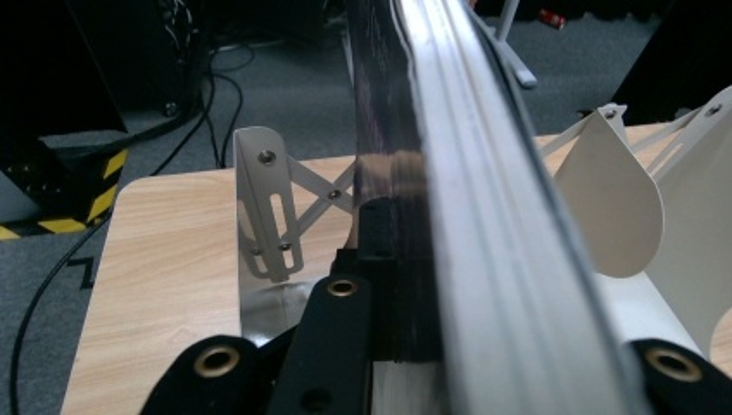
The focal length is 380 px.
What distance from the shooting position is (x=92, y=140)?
1277 millimetres

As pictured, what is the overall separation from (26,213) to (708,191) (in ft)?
4.815

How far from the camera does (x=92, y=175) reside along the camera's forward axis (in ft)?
3.862

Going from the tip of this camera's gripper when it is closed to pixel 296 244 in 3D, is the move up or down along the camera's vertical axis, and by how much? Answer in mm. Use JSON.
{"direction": "down", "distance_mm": 22}

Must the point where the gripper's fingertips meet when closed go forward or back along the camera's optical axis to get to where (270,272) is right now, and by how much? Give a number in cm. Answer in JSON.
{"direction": "forward", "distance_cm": 18.9}

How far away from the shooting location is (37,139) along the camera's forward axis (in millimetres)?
1073

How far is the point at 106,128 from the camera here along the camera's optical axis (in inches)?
45.04

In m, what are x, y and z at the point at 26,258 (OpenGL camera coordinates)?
(-0.914, -0.138, -1.003)

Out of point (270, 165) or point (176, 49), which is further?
point (176, 49)

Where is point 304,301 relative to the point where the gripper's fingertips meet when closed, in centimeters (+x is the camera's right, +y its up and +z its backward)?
(-6.1, -7.2, -20.1)

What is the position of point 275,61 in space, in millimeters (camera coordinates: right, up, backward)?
(-398, 652, -1664)

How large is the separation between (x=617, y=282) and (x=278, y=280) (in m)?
0.306

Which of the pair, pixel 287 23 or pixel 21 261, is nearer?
pixel 21 261

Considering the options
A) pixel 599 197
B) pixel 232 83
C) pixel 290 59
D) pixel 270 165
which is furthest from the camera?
pixel 290 59

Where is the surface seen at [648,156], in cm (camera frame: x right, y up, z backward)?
(25.1, 4.5, -32.8)

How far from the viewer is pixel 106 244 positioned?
340 millimetres

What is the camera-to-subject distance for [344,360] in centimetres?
6.0

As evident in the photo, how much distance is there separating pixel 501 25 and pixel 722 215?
1.739m

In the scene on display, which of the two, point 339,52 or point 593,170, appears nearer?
point 593,170

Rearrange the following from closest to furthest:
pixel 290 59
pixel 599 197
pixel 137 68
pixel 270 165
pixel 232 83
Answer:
pixel 270 165 < pixel 599 197 < pixel 137 68 < pixel 232 83 < pixel 290 59

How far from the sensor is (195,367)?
62 mm

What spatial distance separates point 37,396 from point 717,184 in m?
1.188

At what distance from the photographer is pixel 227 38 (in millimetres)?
1749

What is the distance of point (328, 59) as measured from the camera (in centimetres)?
169.1

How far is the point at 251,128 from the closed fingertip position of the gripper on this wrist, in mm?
119

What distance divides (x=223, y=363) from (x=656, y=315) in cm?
38.5
